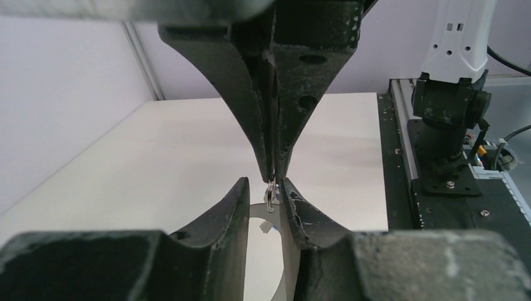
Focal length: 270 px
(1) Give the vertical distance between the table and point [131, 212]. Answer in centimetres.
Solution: 0.0 cm
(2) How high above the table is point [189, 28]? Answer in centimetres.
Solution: 30.3 cm
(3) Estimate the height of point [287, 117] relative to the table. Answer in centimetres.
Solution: 25.8 cm
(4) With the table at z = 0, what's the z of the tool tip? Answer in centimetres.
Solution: 21.5 cm
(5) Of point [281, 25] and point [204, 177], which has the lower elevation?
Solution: Point [204, 177]
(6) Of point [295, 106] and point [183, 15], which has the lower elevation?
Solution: Point [295, 106]
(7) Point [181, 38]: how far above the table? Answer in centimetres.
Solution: 30.1 cm
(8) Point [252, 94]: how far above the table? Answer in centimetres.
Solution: 27.2 cm
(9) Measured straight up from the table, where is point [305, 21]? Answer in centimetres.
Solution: 30.0 cm
